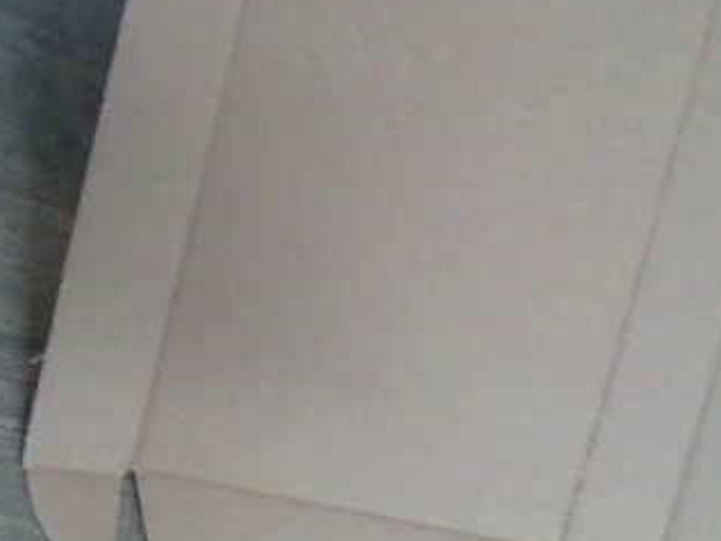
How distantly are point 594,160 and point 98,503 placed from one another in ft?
0.513

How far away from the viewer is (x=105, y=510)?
0.233 meters

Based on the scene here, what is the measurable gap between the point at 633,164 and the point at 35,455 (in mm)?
170

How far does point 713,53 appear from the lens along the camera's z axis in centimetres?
23.4

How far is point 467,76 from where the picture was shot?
218mm

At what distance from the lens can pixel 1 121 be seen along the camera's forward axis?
0.243 m

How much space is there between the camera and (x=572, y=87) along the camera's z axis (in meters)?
0.225

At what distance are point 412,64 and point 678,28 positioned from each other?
6.8 centimetres

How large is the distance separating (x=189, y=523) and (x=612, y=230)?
0.136 m

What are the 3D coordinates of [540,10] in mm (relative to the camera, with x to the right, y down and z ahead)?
(42, -61, 220)

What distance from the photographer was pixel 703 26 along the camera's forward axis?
0.761 feet

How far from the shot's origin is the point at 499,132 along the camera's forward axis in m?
0.222

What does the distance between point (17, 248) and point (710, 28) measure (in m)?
0.187

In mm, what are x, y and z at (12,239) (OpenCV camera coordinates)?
(-95, -9, 236)

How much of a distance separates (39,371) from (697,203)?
0.576 feet

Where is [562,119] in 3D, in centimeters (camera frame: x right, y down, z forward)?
(4.8, -3.6, 22.6)

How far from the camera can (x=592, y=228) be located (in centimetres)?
23.3

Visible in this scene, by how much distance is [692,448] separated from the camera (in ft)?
0.853
